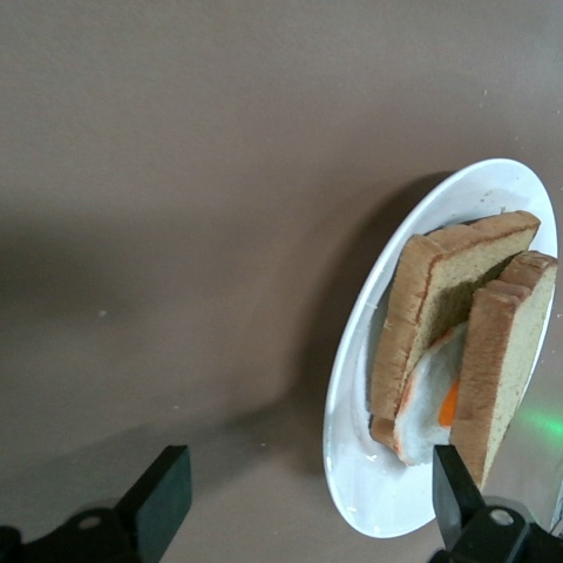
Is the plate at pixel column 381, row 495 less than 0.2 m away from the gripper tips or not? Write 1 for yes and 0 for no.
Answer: 1
